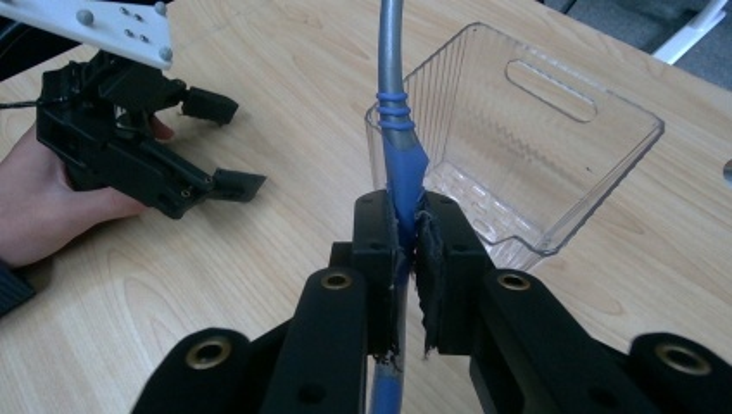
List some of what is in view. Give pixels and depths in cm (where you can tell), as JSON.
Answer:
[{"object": "clear plastic bin", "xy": [555, 142]}, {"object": "toothbrush", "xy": [401, 159], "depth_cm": 9.6}]

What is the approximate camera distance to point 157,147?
0.23 metres

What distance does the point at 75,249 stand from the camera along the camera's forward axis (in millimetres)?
274

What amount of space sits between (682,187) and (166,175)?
36.6cm

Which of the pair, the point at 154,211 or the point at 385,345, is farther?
the point at 154,211

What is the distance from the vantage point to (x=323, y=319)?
0.06m

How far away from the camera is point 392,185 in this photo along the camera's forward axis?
100 mm

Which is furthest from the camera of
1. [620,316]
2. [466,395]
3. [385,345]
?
[620,316]

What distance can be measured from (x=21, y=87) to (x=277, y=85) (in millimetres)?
251

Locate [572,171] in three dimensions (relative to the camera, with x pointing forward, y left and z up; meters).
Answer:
(0.224, -0.124, 0.021)

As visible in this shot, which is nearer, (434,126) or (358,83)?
(434,126)

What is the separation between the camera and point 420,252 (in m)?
0.10

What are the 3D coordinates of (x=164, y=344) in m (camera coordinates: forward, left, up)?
(0.238, 0.128, -0.088)

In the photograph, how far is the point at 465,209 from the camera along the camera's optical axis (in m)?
0.28

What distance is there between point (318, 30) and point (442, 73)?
8.98 inches

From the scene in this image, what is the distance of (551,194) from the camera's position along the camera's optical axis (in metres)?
0.25

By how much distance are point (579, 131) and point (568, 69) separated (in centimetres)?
3.6

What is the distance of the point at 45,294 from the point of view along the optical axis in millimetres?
257
